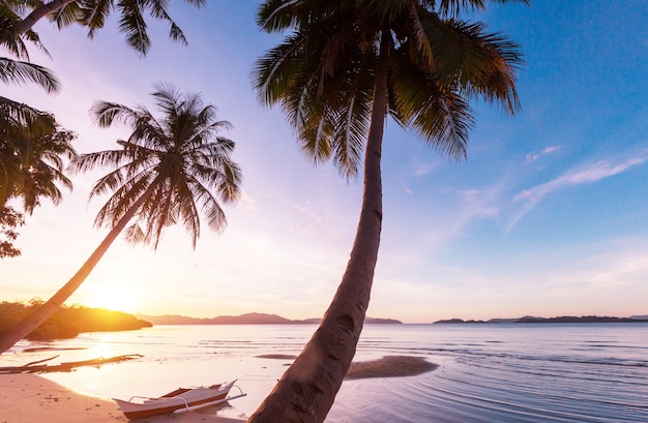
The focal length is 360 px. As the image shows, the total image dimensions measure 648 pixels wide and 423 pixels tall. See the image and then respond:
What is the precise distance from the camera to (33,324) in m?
8.09

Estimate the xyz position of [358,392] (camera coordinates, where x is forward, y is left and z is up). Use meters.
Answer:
(17.86, -1.72, -8.97)

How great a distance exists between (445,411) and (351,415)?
12.5ft

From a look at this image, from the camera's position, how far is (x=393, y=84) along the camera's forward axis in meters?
9.19

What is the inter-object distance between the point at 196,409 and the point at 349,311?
36.2ft

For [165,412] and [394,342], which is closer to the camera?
[165,412]

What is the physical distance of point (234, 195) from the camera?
17938mm

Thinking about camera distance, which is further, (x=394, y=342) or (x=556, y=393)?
(x=394, y=342)

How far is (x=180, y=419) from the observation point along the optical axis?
11203 mm

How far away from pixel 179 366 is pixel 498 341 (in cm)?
5254

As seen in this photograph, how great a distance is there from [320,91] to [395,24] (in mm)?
2338

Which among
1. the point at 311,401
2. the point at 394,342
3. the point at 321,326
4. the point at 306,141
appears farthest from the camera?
the point at 394,342

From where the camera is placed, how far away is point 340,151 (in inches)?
389

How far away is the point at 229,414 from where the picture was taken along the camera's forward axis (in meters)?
12.9

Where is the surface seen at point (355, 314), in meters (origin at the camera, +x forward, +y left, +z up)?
(4.28, -0.37, -1.23)

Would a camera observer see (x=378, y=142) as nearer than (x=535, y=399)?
Yes

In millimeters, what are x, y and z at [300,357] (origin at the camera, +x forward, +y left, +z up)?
(3787, 244, -1532)

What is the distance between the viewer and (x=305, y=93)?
9328mm

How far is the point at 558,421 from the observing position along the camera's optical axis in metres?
12.7

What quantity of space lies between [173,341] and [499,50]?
67.7m

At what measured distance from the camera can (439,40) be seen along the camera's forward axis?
6.70 m

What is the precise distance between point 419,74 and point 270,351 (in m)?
42.2

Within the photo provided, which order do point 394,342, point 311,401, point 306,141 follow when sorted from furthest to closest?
point 394,342, point 306,141, point 311,401
